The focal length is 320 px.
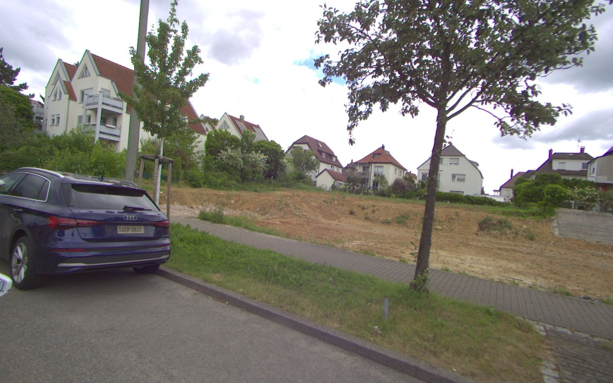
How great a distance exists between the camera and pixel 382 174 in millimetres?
60734

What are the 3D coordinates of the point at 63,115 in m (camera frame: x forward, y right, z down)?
(33.87, -26.26, -8.77)

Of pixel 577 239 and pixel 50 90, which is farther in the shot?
pixel 50 90

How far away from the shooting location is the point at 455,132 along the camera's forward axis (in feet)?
14.5

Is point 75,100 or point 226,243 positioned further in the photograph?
point 75,100

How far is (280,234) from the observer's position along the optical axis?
32.3ft

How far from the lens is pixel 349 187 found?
57.1 meters

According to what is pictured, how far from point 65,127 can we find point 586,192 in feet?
162

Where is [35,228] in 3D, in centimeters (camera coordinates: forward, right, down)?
(365, -315, 31)

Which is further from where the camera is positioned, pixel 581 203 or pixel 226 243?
pixel 581 203

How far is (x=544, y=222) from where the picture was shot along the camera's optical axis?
25.0 meters

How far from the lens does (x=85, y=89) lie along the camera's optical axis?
33658 mm

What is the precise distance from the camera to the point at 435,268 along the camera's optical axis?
308 inches

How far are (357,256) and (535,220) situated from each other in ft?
80.3

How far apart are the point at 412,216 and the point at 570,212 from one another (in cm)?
1411

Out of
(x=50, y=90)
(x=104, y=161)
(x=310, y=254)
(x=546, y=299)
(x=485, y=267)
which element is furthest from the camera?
(x=50, y=90)

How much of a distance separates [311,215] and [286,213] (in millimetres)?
1564

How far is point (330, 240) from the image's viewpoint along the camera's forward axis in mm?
11024

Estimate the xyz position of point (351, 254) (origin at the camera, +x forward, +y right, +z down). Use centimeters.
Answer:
(803, 112, 134)

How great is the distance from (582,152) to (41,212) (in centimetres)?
6790

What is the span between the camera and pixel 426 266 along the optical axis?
14.7 ft

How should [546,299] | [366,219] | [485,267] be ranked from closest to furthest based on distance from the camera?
[546,299] < [485,267] < [366,219]

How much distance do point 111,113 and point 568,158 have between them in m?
65.6
